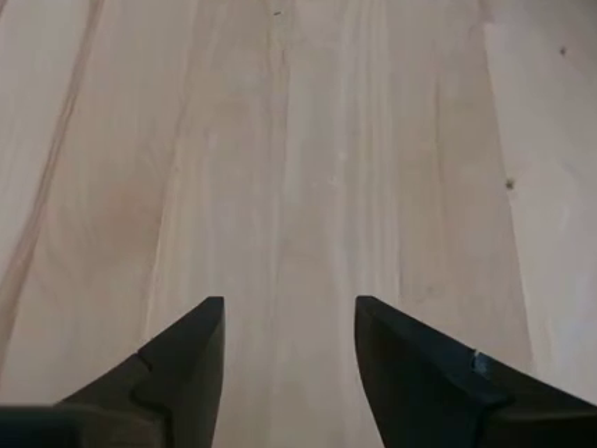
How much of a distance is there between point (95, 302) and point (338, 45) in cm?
15.8

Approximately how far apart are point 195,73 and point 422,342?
0.164m

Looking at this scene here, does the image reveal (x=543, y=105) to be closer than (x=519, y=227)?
No

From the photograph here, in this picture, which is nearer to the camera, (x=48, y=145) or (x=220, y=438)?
(x=220, y=438)

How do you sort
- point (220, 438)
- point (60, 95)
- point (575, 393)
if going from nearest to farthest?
point (220, 438) → point (575, 393) → point (60, 95)

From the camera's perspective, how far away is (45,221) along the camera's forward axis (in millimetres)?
162

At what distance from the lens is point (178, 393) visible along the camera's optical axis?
60 millimetres

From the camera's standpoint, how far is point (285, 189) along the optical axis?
0.182 meters

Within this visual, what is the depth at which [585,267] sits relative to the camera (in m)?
0.186

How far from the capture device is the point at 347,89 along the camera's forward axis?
207 mm

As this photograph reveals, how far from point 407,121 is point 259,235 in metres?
0.085

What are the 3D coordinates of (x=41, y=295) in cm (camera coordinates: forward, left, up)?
(15.1, 9.3, -2.6)

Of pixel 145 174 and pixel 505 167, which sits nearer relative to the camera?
pixel 145 174

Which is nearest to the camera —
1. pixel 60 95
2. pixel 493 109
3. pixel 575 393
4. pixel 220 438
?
pixel 220 438

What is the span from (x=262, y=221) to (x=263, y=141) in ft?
0.122

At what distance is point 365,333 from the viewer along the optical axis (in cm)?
9.8

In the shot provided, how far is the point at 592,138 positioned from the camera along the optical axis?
0.213 meters

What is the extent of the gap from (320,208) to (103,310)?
9.1 centimetres

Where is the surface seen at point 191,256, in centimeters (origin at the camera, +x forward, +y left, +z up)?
(16.5, 4.1, -1.2)

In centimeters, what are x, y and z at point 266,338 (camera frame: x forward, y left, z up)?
(15.7, 1.2, -4.1)

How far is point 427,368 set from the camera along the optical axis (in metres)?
0.073

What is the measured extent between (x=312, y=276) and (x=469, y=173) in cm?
8.2

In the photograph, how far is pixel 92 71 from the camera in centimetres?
19.4
